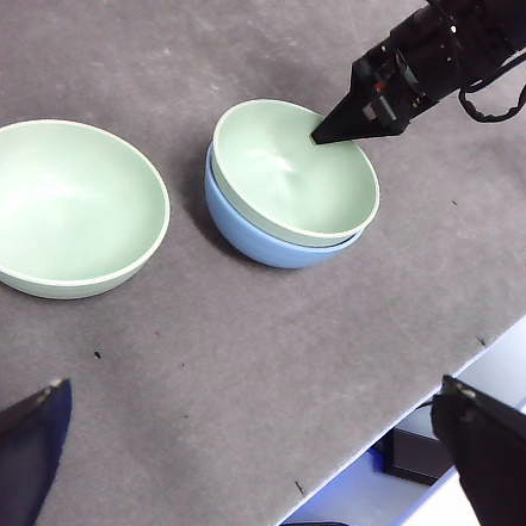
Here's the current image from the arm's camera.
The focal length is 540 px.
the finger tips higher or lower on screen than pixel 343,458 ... higher
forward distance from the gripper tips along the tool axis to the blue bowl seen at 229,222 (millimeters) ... 273
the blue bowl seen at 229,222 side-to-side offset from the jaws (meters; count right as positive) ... -0.019
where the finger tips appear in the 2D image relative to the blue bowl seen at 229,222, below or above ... below
